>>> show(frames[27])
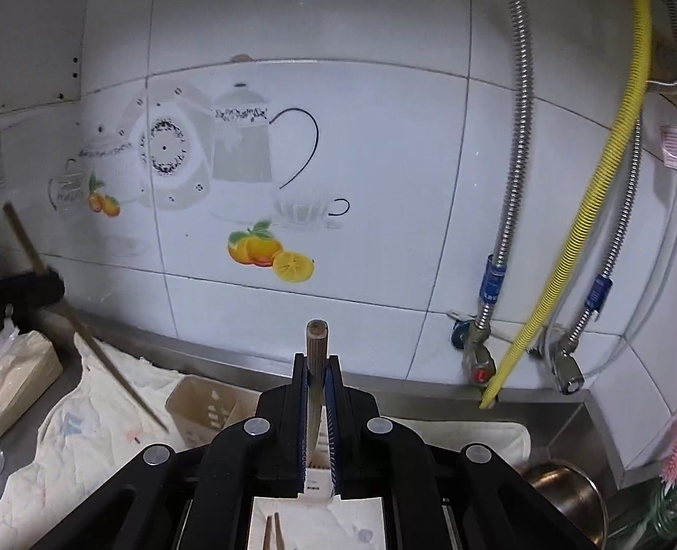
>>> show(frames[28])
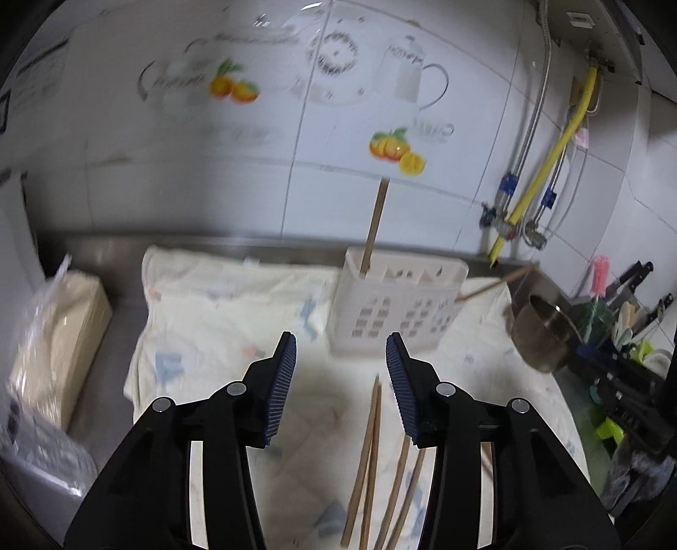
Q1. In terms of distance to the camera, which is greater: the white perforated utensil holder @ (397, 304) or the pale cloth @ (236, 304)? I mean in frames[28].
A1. The pale cloth

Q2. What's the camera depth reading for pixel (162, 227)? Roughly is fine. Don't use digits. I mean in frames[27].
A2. Thirty-five centimetres

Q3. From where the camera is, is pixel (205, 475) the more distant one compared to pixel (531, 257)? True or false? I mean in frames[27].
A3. False

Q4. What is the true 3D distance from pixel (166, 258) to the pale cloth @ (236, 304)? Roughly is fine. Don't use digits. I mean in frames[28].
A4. Thirteen centimetres

